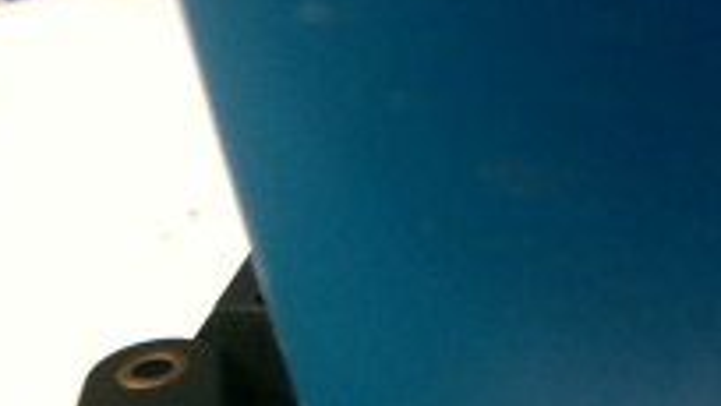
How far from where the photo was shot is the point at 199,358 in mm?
80

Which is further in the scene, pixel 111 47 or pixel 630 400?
pixel 111 47

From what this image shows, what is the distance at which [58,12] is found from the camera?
0.381 meters

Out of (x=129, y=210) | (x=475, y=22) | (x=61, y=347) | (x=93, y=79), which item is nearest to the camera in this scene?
(x=475, y=22)

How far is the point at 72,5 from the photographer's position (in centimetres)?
38.3

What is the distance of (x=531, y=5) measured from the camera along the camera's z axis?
3.4 centimetres

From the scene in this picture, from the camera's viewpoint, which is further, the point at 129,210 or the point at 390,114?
the point at 129,210

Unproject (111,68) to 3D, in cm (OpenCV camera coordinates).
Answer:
(-10.4, -5.7, 34.5)

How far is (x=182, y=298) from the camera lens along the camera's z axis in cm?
25.8

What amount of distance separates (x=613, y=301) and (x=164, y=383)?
0.159 ft

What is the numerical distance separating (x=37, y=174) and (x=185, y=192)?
0.062 m

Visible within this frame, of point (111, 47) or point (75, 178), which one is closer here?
point (75, 178)

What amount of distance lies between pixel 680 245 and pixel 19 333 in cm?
25.8

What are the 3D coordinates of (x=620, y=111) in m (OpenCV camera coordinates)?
(0.013, -0.004, 0.036)

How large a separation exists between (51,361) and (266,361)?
190mm

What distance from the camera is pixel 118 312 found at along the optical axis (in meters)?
0.260

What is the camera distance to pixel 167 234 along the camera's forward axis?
27.8 cm

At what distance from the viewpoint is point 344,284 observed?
51mm

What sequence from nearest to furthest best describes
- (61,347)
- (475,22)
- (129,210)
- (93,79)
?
(475,22) → (61,347) → (129,210) → (93,79)

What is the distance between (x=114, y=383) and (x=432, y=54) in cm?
5.4

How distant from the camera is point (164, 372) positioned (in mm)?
80

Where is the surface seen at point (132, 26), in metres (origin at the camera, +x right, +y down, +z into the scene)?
(-0.101, -0.080, 0.363)
